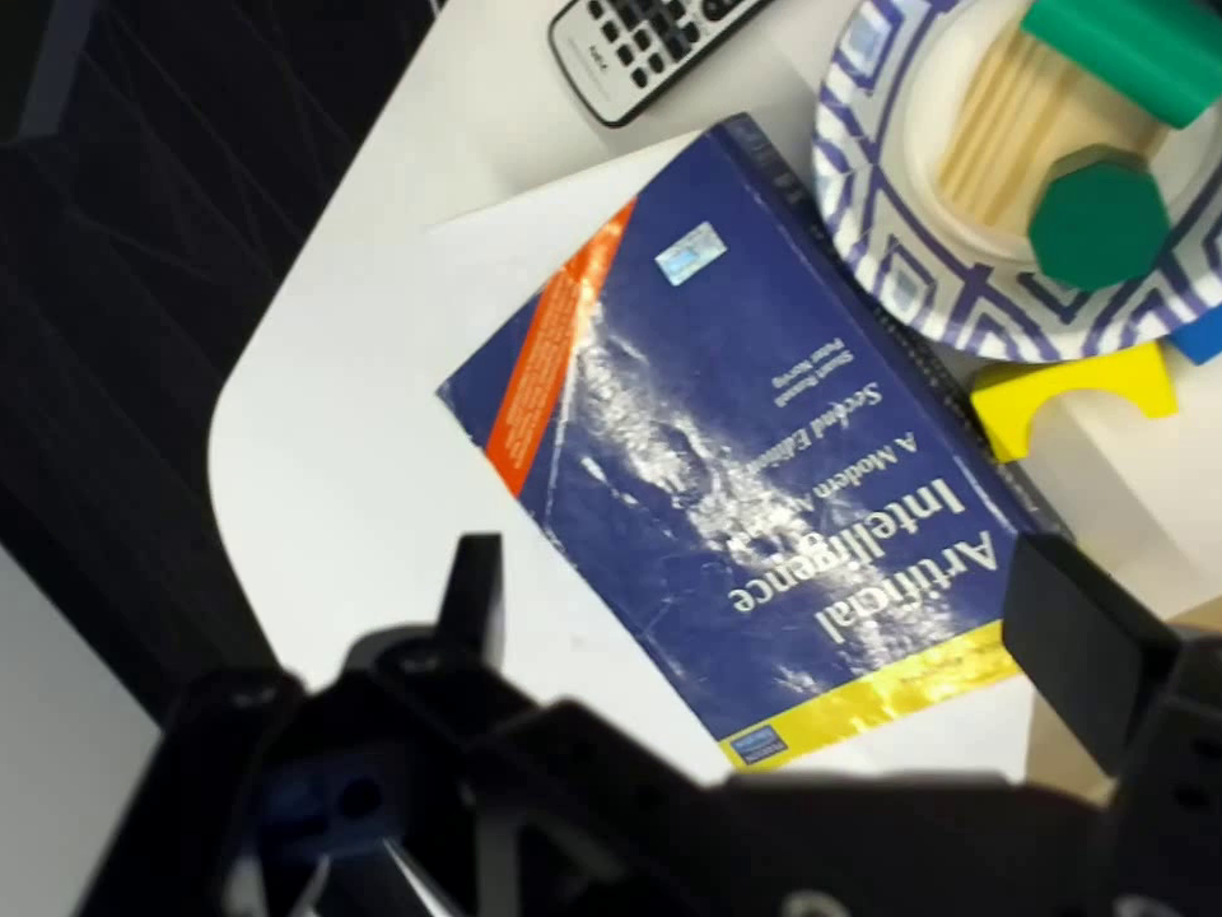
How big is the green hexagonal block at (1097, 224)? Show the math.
True size ~ 3.8 cm
Opposite edges: (1079, 167), (1116, 285)
Apparent size = sqrt((1116 - 1079)**2 + (285 - 167)**2) = 124 px
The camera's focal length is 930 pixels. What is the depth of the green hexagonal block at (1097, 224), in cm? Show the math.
Depth = focal length * true size / apparent size = 930 * 3.8 / 124 = 28.5 cm
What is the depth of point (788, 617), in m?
0.408
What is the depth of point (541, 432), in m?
0.430
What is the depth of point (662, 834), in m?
0.080
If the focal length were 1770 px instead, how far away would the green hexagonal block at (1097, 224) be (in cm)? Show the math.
Depth = focal length * true size / apparent size = 1770 * 3.8 / 124 = 54.2 cm
